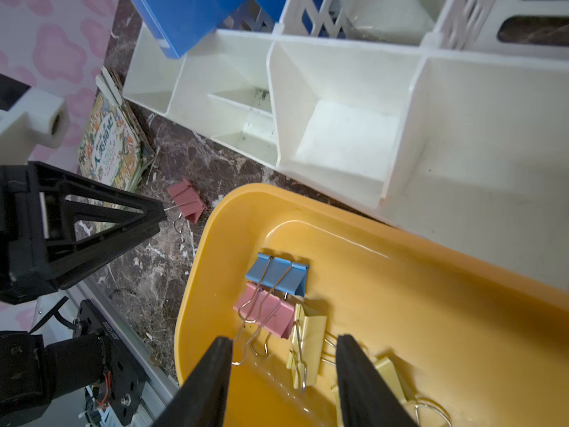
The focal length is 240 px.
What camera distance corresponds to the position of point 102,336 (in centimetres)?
33.8

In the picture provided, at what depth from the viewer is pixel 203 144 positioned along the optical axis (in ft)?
0.954

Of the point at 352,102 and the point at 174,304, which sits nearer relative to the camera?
the point at 352,102

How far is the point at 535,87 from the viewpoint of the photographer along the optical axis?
3.33 inches

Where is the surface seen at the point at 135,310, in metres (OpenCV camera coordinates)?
(-0.211, 0.128, 0.332)

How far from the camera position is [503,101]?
99 mm

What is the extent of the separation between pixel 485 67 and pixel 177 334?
0.747 feet

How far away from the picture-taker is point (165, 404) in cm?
28.2

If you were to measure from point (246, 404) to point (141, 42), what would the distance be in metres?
0.302

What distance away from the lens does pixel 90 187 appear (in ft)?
0.495

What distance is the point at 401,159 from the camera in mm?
128

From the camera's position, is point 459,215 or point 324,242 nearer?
point 459,215

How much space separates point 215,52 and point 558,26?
0.218 m

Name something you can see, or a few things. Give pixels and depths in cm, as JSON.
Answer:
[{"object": "yellow clip", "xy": [310, 332], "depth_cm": 17.8}, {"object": "blue clip", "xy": [279, 275], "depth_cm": 19.9}]

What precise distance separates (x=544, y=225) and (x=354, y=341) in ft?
0.437

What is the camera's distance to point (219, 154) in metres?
0.275

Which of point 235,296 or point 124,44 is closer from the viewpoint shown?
point 235,296

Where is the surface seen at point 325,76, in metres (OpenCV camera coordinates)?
(0.025, -0.078, 0.147)
